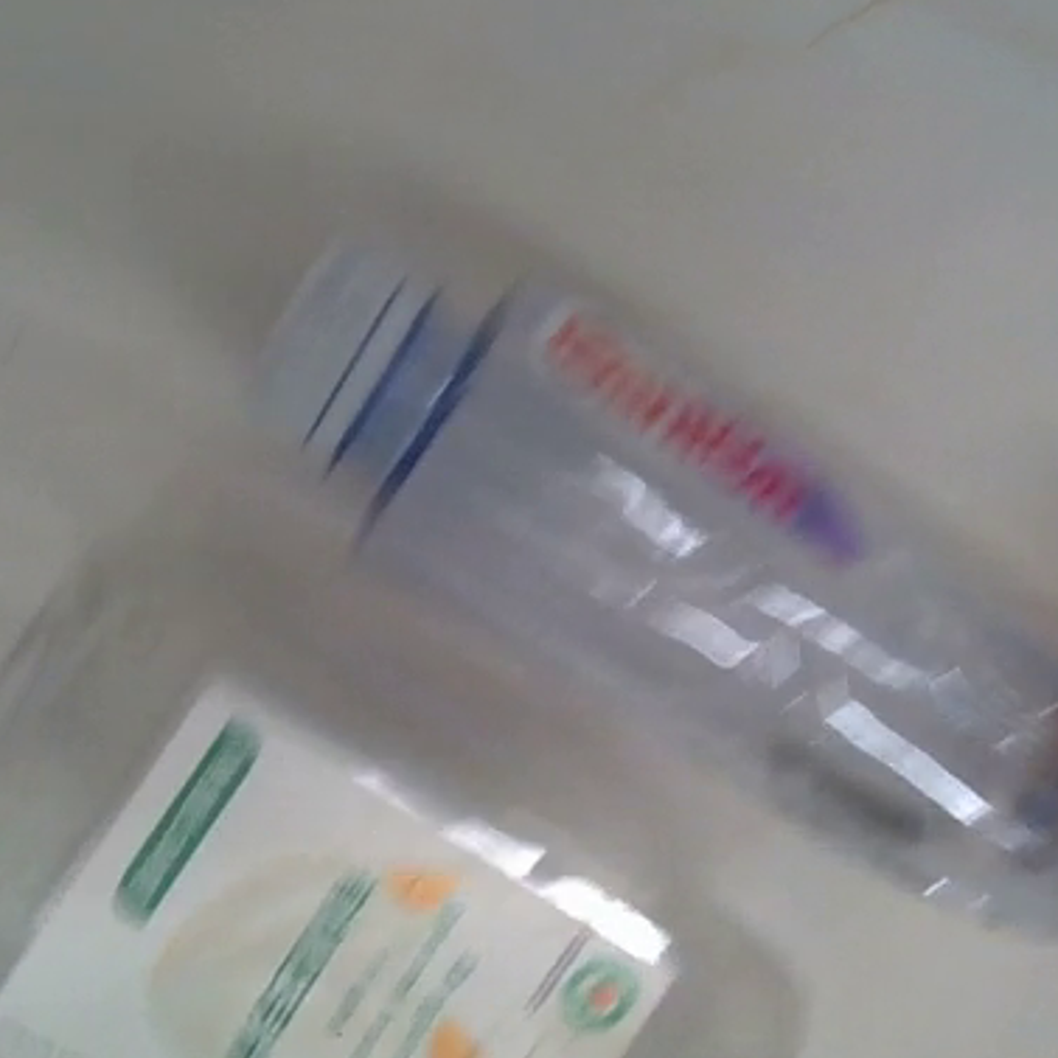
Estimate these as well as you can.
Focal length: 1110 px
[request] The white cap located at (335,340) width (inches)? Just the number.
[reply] 0.7
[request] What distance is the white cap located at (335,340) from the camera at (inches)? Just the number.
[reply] 6.5
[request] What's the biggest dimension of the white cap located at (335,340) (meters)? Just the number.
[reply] 0.034
